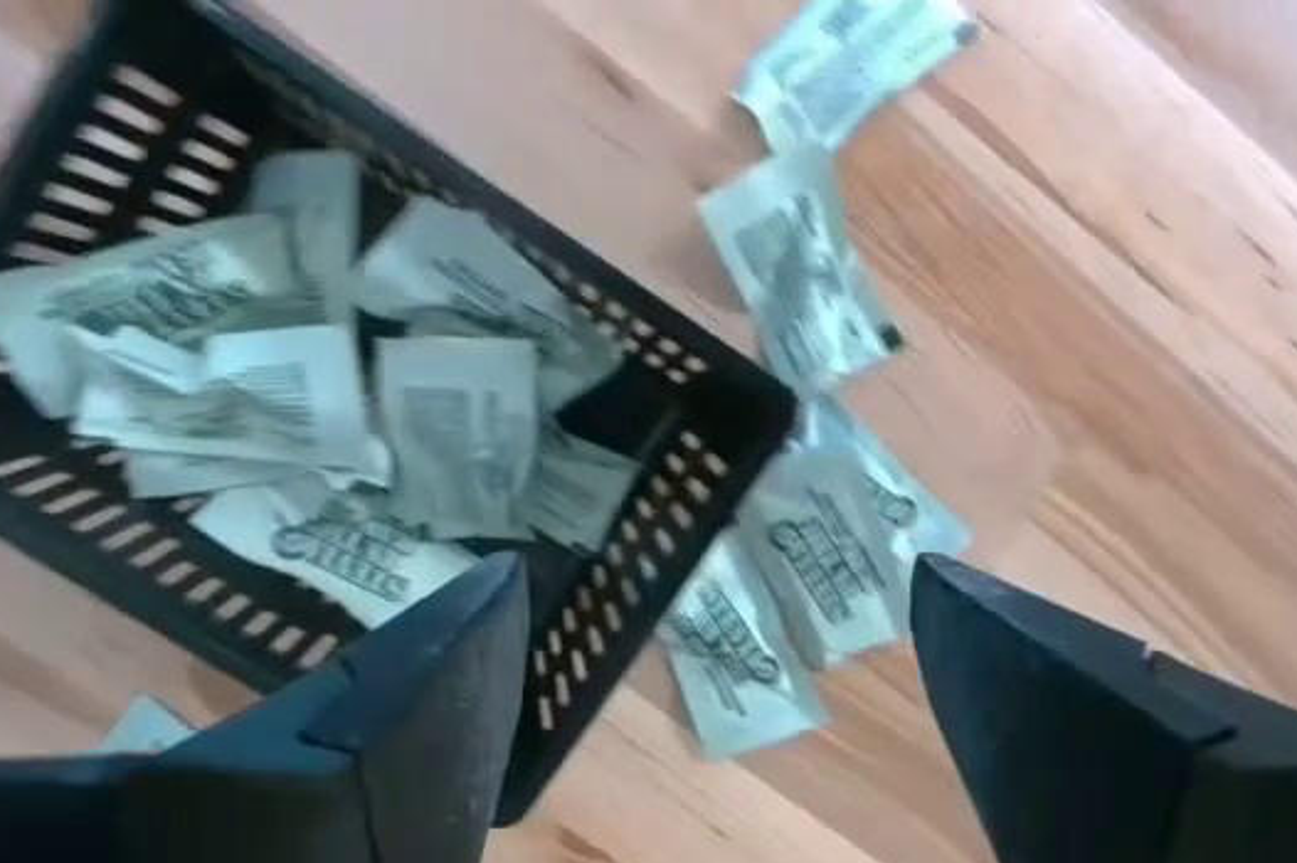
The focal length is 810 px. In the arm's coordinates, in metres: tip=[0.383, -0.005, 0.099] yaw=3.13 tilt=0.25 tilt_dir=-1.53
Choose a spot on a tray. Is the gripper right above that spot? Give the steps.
Tray: pixel (679, 523)
Where the gripper would land: (708, 501)
Error right in the picture ≈ -0.006 m
Error up in the picture ≈ -0.007 m
Picture right, in the arm's axes = (cos(yaw), sin(yaw)) = (cos(3.13), sin(3.13)) = (-1.000, 0.012)
Picture up, in the arm's axes = (-sin(yaw), cos(yaw)) = (-0.012, -1.000)
Move = error right · picture right + error up · picture up = -0.006 · (-1.000, 0.012) + (-0.007) · (-0.012, -1.000) = (0.006, 0.007) m
Goal = tip + move = (0.383, -0.005) + (0.006, 0.007) = (0.389, 0.002) m
Length of the move = √(0.006² + 0.007²) = 0.009 m
Lined up (within 0.02 m)? 0.009 < 0.02, so yes
